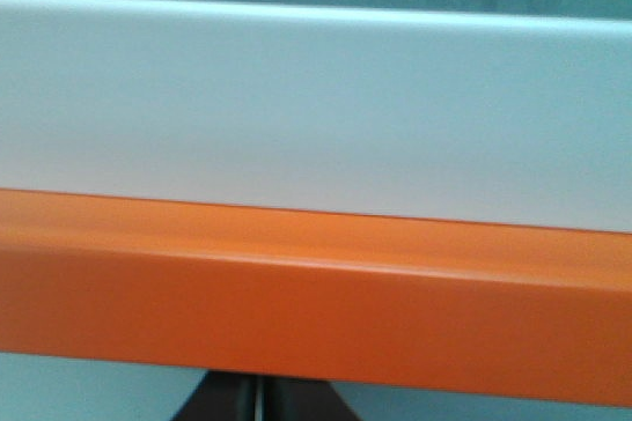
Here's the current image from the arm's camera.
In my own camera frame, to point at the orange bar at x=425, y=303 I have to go up.
